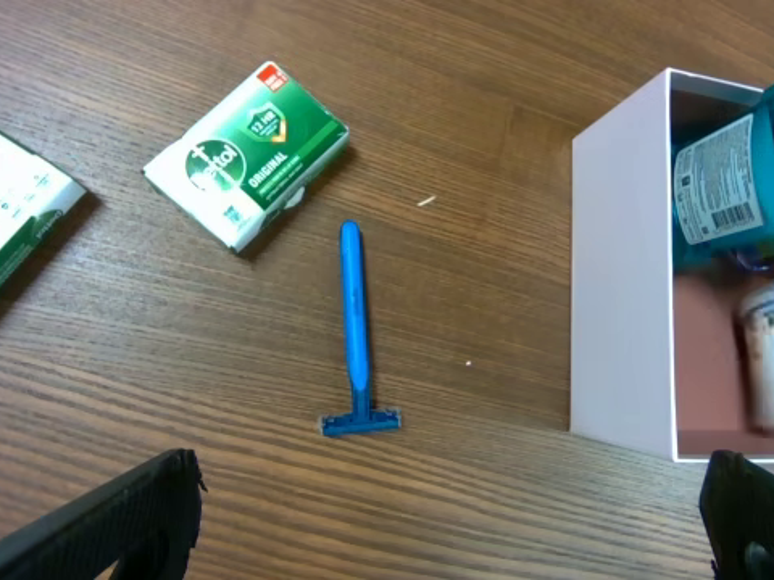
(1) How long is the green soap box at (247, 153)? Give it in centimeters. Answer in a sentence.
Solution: The longest visible dimension of the green soap box at (247, 153) is 8.7 centimeters.
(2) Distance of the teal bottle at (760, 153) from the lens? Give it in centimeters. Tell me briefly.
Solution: The teal bottle at (760, 153) sits 25.5 centimeters from the camera.
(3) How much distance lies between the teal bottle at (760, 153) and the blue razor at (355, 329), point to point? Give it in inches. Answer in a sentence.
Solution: Taking depth into account, the teal bottle at (760, 153) and the blue razor at (355, 329) are 8.7 inches apart.
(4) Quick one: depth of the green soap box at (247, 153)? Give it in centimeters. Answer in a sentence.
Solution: The green soap box at (247, 153) sits 25.6 centimeters from the camera.
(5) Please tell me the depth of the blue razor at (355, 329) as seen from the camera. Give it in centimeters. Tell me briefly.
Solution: The blue razor at (355, 329) sits 27.5 centimeters from the camera.
